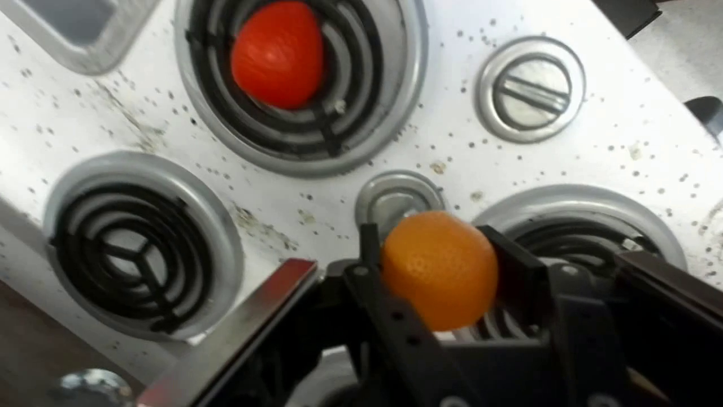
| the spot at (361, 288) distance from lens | 11.3 centimetres |
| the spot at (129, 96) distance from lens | 25.4 centimetres |
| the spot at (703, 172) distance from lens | 22.7 centimetres |
